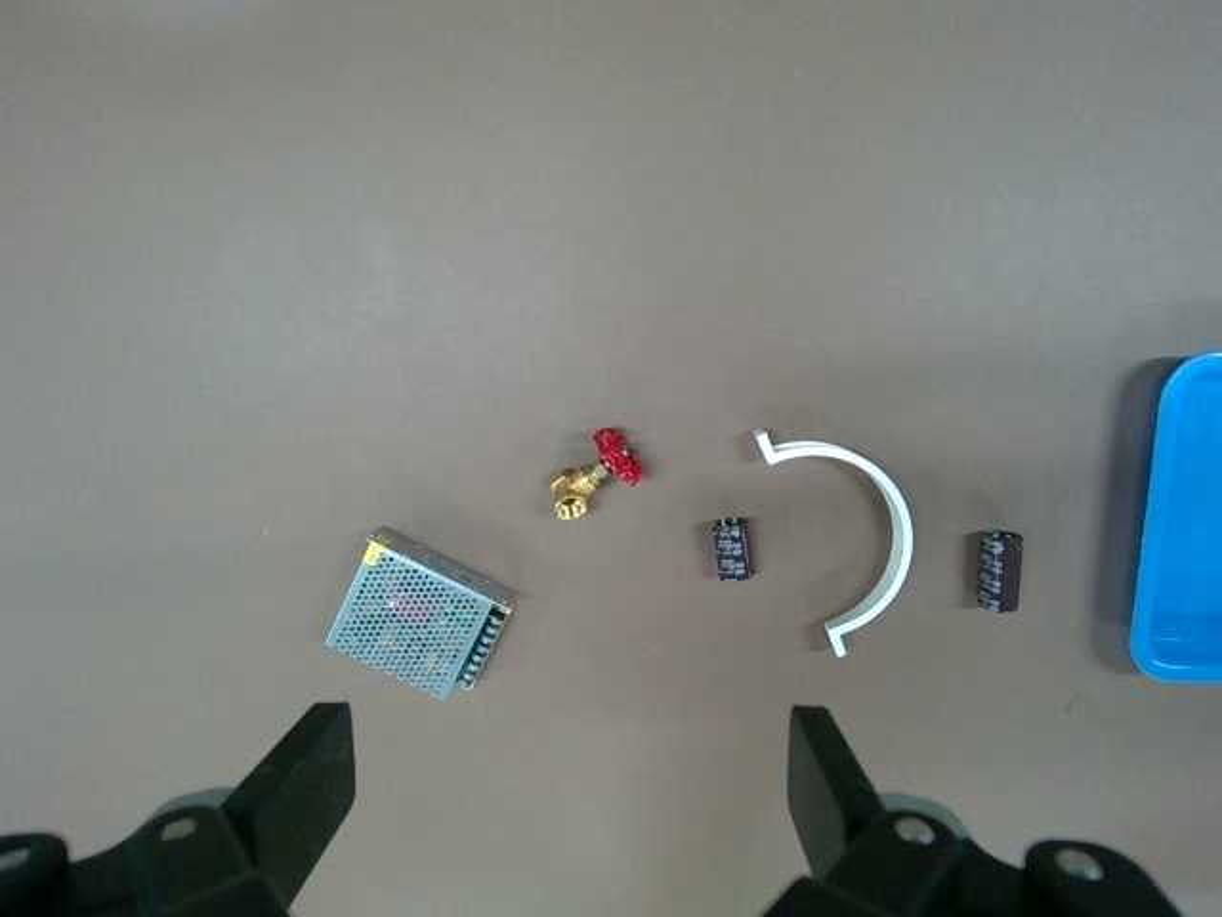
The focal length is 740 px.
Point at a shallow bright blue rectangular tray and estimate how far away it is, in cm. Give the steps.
Pixel: (1177, 606)
Edge pixels: (1176, 369), (1176, 681)
Size in the image = 681 - 369 = 312 px
Physical size ≈ 24.9 cm
Distance = focal length * physical size / size in the image = 740 * 24.9 / 312 = 59.1 cm
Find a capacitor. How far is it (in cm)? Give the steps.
Pixel: (999, 572)
Edge pixels: (995, 612), (1002, 532)
Size in the image = sqrt((1002 - 995)^2 + (612 - 532)^2) = 80 px
Physical size ≈ 6.5 cm
Distance = focal length * physical size / size in the image = 740 * 6.5 / 80 = 60.1 cm
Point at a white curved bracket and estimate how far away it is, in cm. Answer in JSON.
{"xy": [871, 606], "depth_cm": 59.9}
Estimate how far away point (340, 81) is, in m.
0.56
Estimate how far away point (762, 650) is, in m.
0.63
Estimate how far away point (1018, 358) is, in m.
0.58
